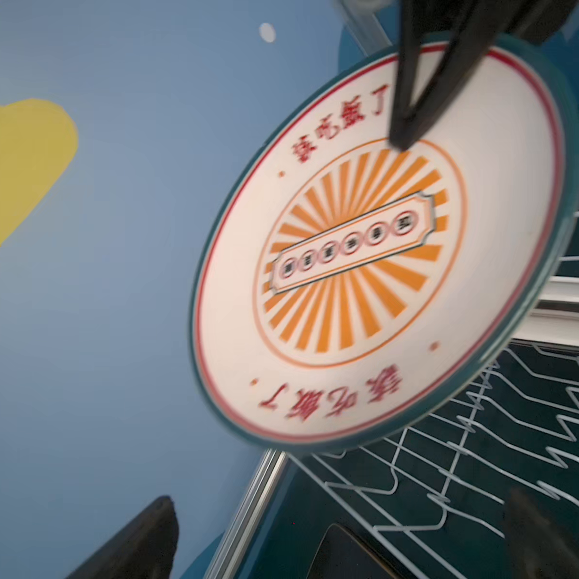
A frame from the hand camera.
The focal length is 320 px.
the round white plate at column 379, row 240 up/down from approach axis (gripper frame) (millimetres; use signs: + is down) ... -44
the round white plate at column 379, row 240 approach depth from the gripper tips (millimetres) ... 93
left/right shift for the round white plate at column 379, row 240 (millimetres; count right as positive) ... 21
